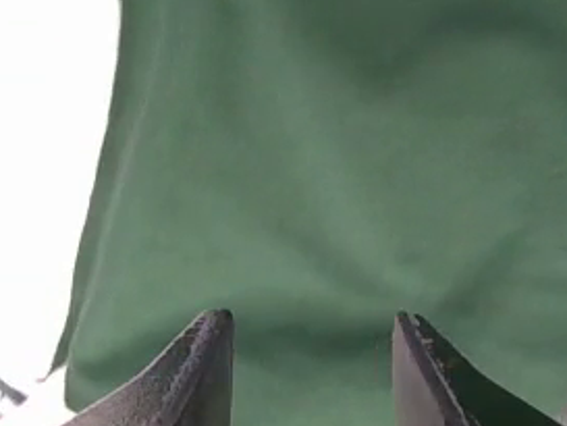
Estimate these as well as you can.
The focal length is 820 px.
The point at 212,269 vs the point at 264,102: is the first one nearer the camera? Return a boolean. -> False
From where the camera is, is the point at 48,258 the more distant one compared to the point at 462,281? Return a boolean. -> True
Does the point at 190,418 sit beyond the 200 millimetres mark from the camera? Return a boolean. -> False
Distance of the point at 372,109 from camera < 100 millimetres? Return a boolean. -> False
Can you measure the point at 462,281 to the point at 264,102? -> 77 millimetres.
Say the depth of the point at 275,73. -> 225 millimetres.
